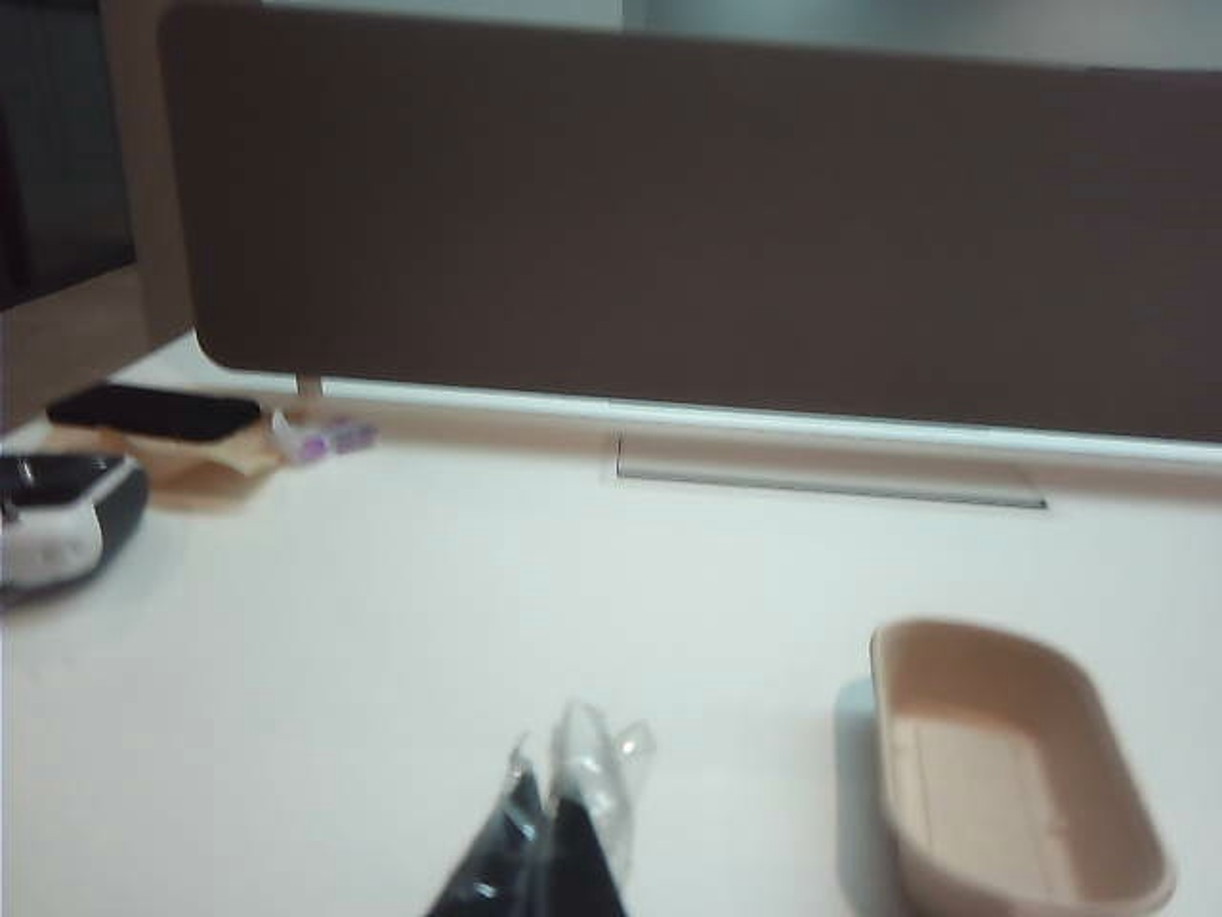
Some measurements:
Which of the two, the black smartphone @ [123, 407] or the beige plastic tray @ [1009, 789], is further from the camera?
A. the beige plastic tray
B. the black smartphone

B.

